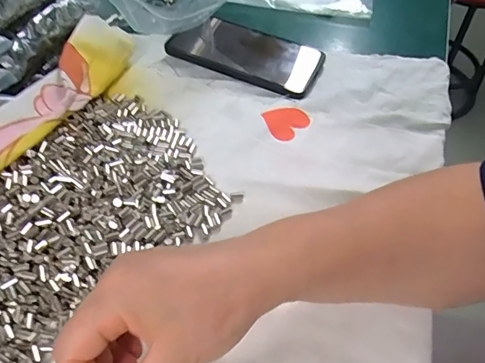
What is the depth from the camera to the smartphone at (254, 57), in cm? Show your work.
Opposite edges: (174, 34), (316, 78)
True span parallel to the image plane ≈ 16.2 cm
Apparent span = √((316 - 174)² + (78 - 34)²) = 149 px
Focal length ≈ 430 px
Distance = focal length × true span / apparent span = 430 × 16.2 / 149 = 46.8 cm
